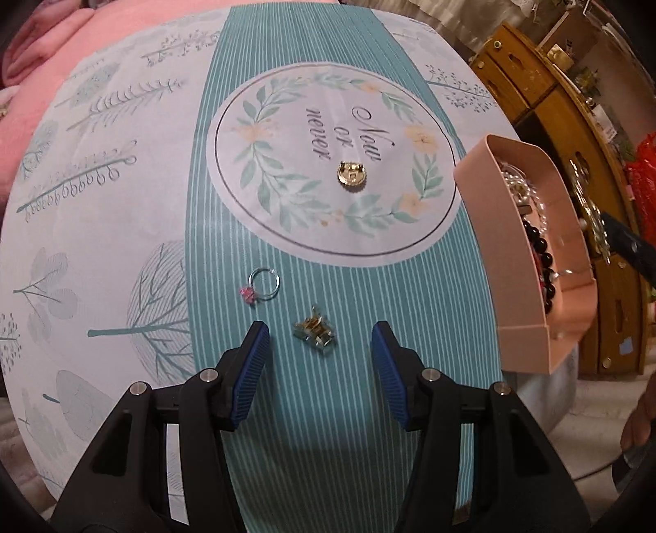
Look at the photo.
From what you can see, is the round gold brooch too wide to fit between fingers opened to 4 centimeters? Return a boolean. false
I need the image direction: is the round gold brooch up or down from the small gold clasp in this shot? up
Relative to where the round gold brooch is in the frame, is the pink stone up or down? down
